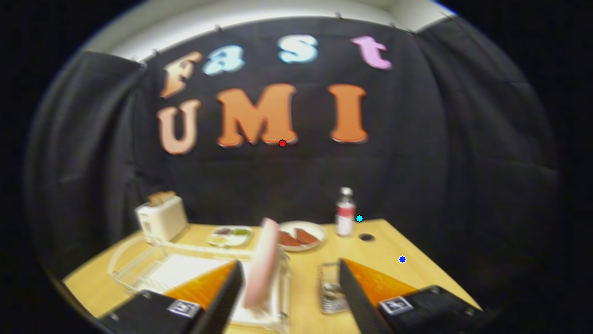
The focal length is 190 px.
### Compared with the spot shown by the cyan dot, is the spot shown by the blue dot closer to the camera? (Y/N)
Y

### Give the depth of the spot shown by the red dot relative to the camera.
About 30.5 inches.

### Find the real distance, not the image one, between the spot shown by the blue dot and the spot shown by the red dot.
Roughly 26.0 inches in a straight line.

